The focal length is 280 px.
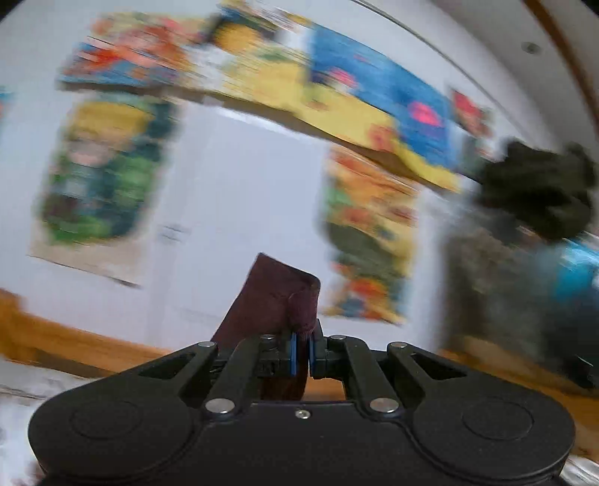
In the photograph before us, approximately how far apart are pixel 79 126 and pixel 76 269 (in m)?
0.279

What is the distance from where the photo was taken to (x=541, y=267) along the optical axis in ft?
1.375

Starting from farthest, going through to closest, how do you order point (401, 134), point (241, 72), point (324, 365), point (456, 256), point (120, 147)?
point (456, 256)
point (401, 134)
point (241, 72)
point (120, 147)
point (324, 365)

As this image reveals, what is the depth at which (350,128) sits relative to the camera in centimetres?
56.0

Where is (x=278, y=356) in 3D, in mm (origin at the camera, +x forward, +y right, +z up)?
(104, -10, -38)

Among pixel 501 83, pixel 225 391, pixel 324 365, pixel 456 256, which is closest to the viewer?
pixel 225 391

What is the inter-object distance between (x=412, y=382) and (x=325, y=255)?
48.2 cm

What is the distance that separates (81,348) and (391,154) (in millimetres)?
738

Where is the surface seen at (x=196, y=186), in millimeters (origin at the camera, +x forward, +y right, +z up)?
(462, -189, 127)

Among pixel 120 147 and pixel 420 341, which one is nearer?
pixel 120 147

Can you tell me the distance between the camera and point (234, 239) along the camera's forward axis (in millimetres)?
489

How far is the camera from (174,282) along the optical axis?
44.9 cm

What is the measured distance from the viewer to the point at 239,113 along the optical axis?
48.7cm

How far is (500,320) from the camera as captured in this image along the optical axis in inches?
21.19

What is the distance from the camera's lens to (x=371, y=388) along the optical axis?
67 millimetres

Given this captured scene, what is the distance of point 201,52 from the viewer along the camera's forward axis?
43.9 centimetres

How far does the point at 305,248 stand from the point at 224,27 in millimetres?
541

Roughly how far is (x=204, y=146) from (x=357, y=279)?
404mm

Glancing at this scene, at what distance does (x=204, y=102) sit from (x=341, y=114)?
0.292 metres

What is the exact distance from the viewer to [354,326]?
57.4 centimetres

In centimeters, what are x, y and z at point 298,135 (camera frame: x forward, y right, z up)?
(53.2, -0.9, 24.8)

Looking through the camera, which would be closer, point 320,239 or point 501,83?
point 320,239

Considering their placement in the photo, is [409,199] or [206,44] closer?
[206,44]
